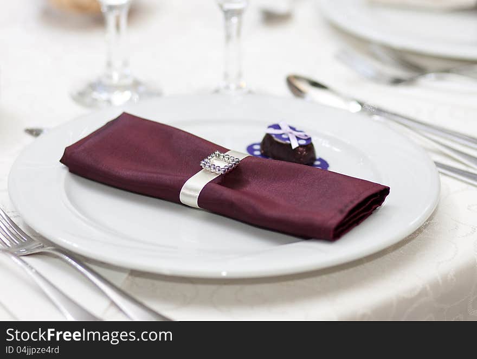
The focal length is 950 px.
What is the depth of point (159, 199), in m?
0.669
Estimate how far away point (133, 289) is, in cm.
59.9
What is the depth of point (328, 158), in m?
0.746
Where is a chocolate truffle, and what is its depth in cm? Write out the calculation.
Location: (285, 147)
Edges: (262, 139), (316, 156)
Span in pixels = sqrt((316 - 262)^2 + (156 - 139)^2) = 57 px
Real span ≈ 4.4 cm
Distance = focal length * real span / span in pixels = 950 * 4.4 / 57 = 73.3 cm
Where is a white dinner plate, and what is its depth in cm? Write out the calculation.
Location: (207, 231)
Edges: (15, 202), (438, 179)
Span in pixels = sqrt((438 - 15)^2 + (202 - 179)^2) = 424 px
Real span ≈ 29.1 cm
Distance = focal length * real span / span in pixels = 950 * 29.1 / 424 = 65.2 cm
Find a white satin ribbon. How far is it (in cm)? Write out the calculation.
Location: (201, 183)
Edges: (180, 200), (239, 152)
Span in pixels = sqrt((239 - 180)^2 + (200 - 152)^2) = 76 px
Real span ≈ 5.2 cm
Distance = focal length * real span / span in pixels = 950 * 5.2 / 76 = 65.0 cm
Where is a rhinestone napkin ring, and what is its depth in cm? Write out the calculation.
Location: (221, 158)
Edges: (200, 163), (239, 162)
Span in pixels = sqrt((239 - 200)^2 + (163 - 162)^2) = 39 px
Real span ≈ 2.7 cm
Distance = focal length * real span / span in pixels = 950 * 2.7 / 39 = 65.8 cm
